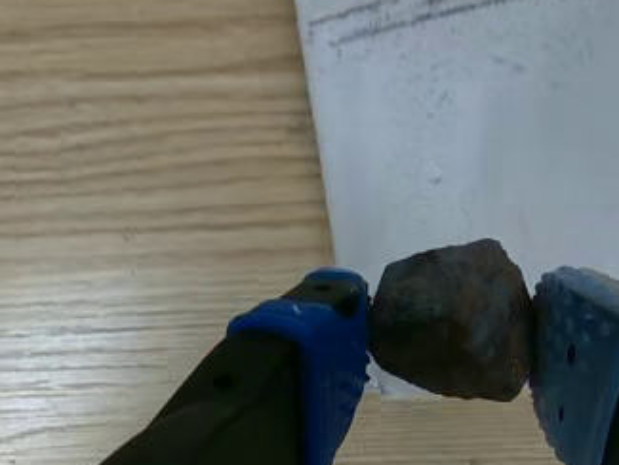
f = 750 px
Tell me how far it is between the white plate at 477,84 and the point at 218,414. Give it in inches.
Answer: Approx. 3.0 inches.
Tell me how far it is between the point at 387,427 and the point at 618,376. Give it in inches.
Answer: Approx. 3.0 inches.
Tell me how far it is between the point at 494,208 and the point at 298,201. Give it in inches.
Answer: Approx. 1.7 inches.
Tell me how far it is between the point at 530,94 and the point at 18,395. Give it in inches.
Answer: Approx. 5.6 inches.
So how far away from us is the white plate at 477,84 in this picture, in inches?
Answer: Approx. 5.3 inches.
